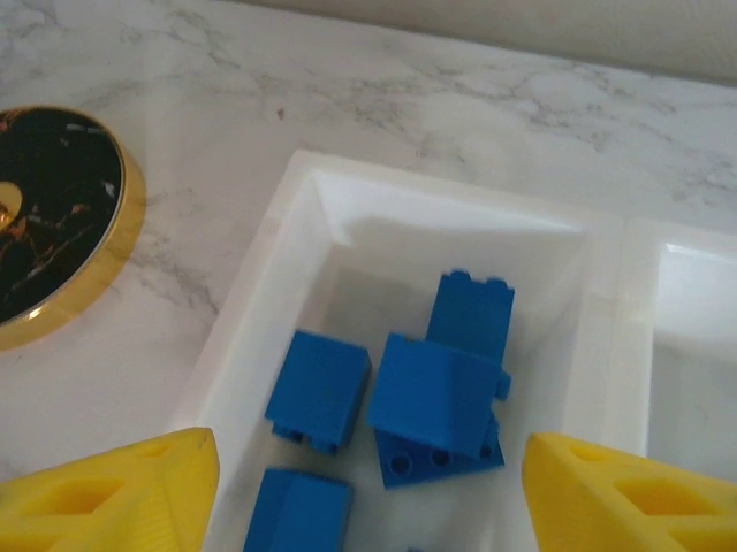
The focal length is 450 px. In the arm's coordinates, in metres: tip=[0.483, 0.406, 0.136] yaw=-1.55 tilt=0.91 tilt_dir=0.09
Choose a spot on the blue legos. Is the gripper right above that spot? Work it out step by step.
Blue legos: pixel (433, 396)
Where the gripper would land: (392, 482)
Offset right in the image ≈ 0.015 m
Offset up in the image ≈ 0.024 m
Image right, in the arm's axes = (cos(yaw), sin(yaw)) = (cos(-1.55), sin(-1.55)) = (0.021, -1.000)
Image up, in the arm's axes = (-sin(yaw), cos(yaw)) = (1.000, 0.021)
Move = offset right × image right + offset up × image up = 0.015 × (0.021, -1.000) + 0.024 × (1.000, 0.021) = (0.024, -0.014) m
New position = tip + move = (0.483, 0.406) + (0.024, -0.014) = (0.507, 0.392) m
Length of the move = √(0.024² + (-0.014)²) = 0.028 m
Lined up (within 0.02 m)? 0.028 ≥ 0.02, so no
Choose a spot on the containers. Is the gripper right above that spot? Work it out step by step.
Containers: pixel (310, 174)
Where the gripper would land: (392, 482)
Offset right in the image ≈ -0.026 m
Offset up in the image ≈ 0.101 m
Image right, in the arm's axes = (cos(yaw), sin(yaw)) = (cos(-1.55), sin(-1.55)) = (0.021, -1.000)
Image up, in the arm's axes = (-sin(yaw), cos(yaw)) = (1.000, 0.021)
Move = offset right × image right + offset up × image up = -0.026 × (0.021, -1.000) + 0.101 × (1.000, 0.021) = (0.100, 0.028) m
New position = tip + move = (0.483, 0.406) + (0.100, 0.028) = (0.583, 0.434) m
Length of the move = √(0.100² + 0.028²) = 0.104 m
Lined up (within 0.02 m)? 0.104 ≥ 0.02, so no
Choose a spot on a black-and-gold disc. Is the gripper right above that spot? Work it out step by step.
Black-and-gold disc: pixel (46, 230)
Where the gripper would land: (392, 482)
Offset right in the image ≈ -0.183 m
Offset up in the image ≈ 0.121 m
Image right, in the arm's axes = (cos(yaw), sin(yaw)) = (cos(-1.55), sin(-1.55)) = (0.021, -1.000)
Image up, in the arm's axes = (-sin(yaw), cos(yaw)) = (1.000, 0.021)
Move = offset right × image right + offset up × image up = -0.183 × (0.021, -1.000) + 0.121 × (1.000, 0.021) = (0.117, 0.186) m
New position = tip + move = (0.483, 0.406) + (0.117, 0.186) = (0.600, 0.592) m
Length of the move = √(0.117² + 0.186²) = 0.220 m
Lined up (within 0.02 m)? 0.220 ≥ 0.02, so no
